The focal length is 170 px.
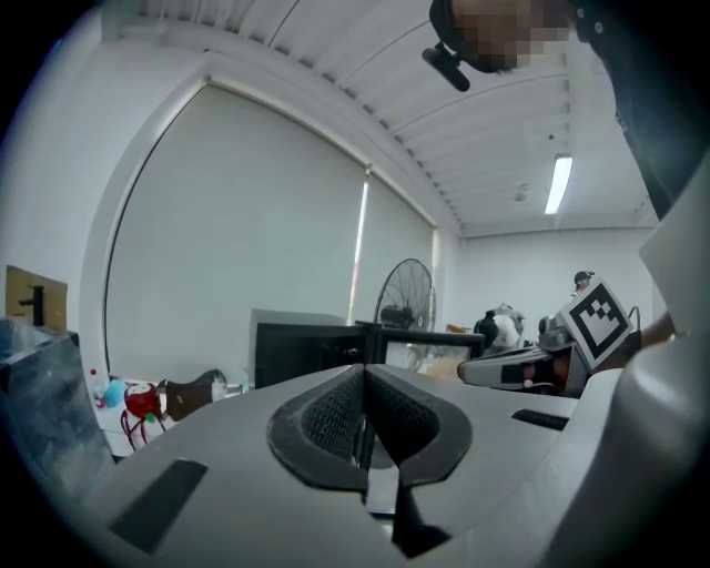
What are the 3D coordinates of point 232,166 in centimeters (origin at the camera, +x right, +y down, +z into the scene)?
(-81.8, -74.7, 80.0)

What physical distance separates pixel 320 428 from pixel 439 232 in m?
3.303

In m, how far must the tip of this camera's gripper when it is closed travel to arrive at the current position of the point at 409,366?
0.525

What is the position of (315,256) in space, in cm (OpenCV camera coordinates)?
(-33.6, -19.8, 126.1)

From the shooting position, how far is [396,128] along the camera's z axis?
1.380 m

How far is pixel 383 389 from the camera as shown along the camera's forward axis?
8.7 centimetres

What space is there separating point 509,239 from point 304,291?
3833 mm

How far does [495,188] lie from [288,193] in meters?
2.732

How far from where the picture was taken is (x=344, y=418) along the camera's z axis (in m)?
0.082

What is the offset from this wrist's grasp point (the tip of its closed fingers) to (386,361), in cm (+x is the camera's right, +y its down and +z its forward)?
(8.7, 22.0, 43.4)

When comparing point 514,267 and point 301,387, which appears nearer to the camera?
point 301,387

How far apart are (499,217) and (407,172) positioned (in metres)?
2.237

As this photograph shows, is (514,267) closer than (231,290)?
No

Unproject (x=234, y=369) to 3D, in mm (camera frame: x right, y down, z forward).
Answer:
(-786, 555, 844)

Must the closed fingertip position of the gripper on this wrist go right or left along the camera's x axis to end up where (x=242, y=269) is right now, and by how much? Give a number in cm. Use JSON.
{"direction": "left", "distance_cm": 72.5}

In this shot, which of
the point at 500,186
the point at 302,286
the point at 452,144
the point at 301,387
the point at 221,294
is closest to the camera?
the point at 301,387

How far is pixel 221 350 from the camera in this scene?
2.630 ft

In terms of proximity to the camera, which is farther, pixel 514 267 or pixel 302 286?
pixel 514 267

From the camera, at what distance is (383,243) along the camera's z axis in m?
1.825

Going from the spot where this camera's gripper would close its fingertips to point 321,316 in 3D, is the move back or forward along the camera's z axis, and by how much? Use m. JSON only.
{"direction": "forward", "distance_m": 0.583}

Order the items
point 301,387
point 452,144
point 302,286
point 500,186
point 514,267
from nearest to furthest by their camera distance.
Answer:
point 301,387 < point 302,286 < point 452,144 < point 500,186 < point 514,267

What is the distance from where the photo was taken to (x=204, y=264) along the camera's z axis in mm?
753

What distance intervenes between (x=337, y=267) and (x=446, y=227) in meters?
2.550

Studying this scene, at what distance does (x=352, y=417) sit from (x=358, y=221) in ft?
5.338

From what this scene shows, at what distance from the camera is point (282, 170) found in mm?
1034

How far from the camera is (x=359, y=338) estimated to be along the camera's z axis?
1.878 feet

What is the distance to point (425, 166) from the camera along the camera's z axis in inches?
74.36
